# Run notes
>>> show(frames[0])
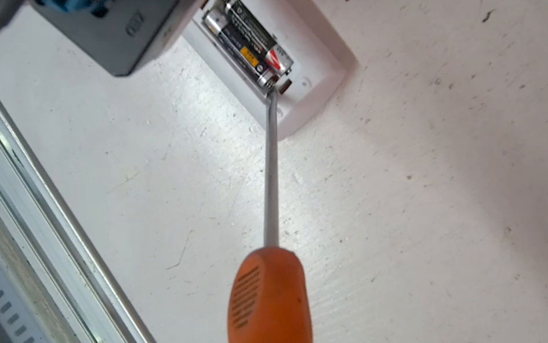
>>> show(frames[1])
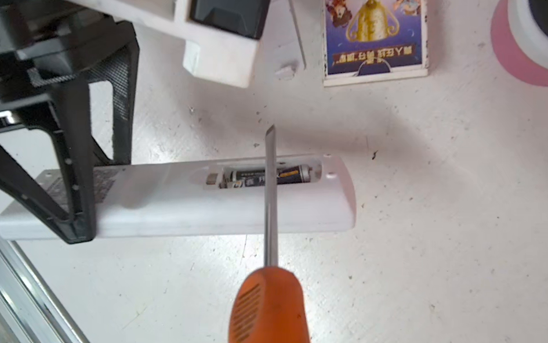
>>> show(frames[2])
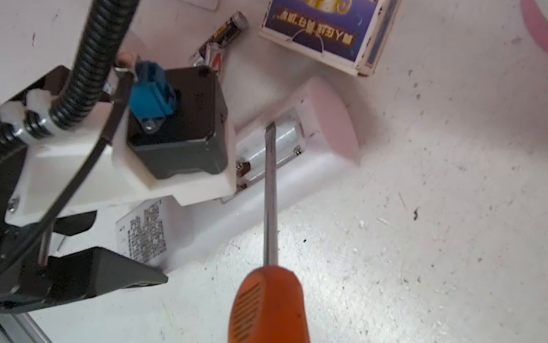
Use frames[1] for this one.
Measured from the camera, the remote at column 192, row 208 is 18.9 cm away.
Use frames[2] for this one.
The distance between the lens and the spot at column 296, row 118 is 18.9 cm.
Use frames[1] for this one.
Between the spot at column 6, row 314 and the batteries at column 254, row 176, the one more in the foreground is the batteries at column 254, row 176.
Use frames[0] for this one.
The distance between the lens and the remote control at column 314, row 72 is 19.1 cm.
